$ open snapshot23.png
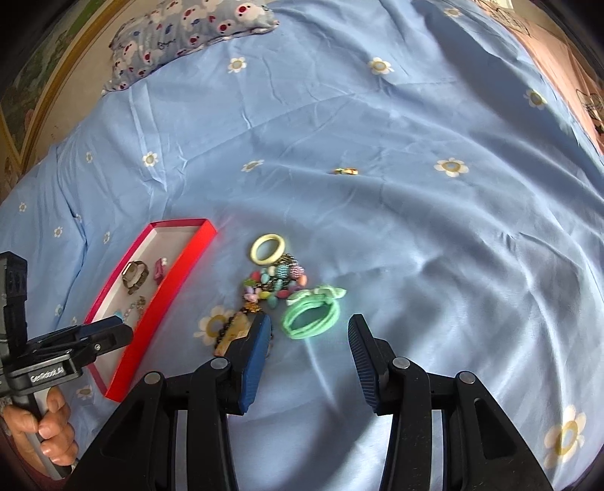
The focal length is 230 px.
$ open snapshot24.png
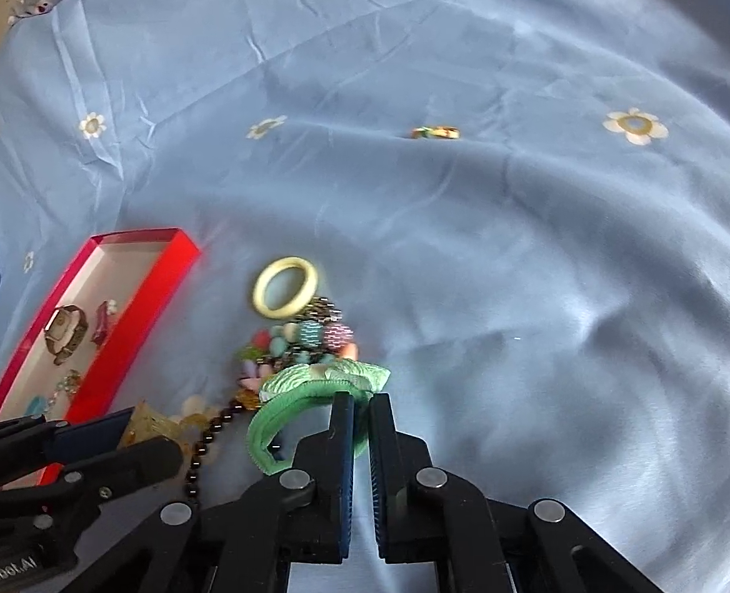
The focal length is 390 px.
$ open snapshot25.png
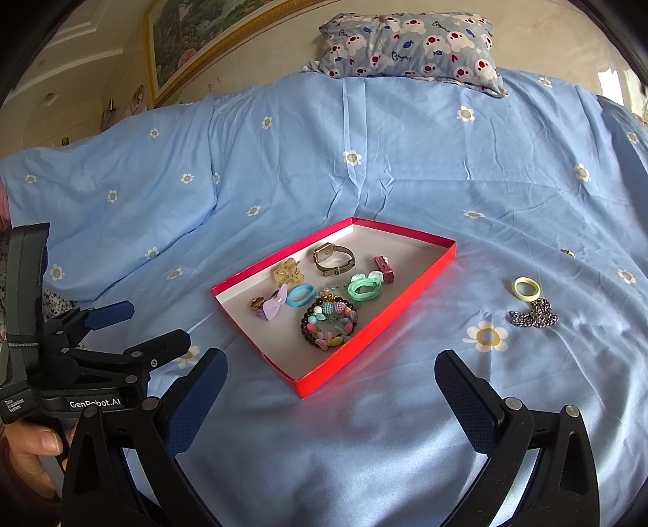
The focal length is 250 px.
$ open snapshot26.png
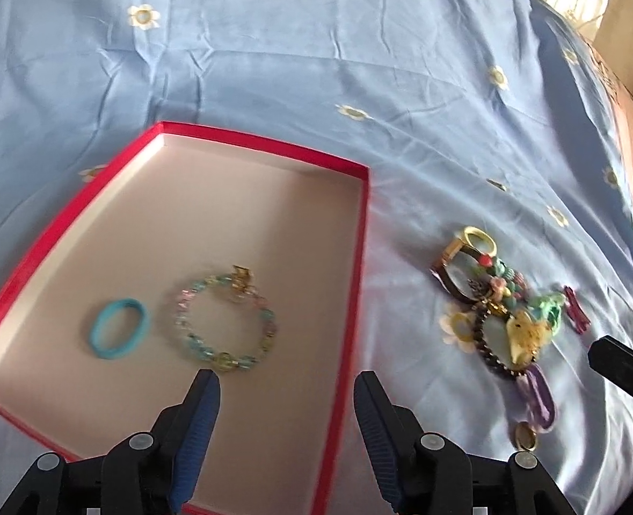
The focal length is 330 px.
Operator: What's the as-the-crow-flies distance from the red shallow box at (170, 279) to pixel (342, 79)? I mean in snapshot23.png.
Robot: 46.8 cm
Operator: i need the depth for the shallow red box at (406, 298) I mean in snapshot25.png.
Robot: 25.3 cm
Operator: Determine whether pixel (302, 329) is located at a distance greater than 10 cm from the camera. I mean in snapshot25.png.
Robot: Yes
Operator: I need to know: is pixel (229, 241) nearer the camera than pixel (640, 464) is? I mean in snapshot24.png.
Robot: No
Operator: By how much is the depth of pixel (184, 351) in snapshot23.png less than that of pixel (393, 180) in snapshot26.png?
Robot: 12.1 cm
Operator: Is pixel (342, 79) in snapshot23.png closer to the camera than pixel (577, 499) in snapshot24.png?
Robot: No
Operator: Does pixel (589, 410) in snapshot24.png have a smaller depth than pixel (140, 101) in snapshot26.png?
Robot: Yes
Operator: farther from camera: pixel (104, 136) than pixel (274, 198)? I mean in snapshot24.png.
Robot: Yes
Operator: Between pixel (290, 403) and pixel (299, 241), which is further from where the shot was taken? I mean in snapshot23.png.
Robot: Pixel (299, 241)
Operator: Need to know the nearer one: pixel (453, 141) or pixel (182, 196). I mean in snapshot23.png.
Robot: Pixel (453, 141)
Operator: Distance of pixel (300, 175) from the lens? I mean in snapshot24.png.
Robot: 27.0 cm
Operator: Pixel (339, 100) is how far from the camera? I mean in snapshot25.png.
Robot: 55.5 cm
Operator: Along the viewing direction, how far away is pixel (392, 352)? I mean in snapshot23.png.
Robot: 8.9 cm
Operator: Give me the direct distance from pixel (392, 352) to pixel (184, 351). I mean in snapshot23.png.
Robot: 20.1 cm
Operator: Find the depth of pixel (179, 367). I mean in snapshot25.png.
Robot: 22.2 cm
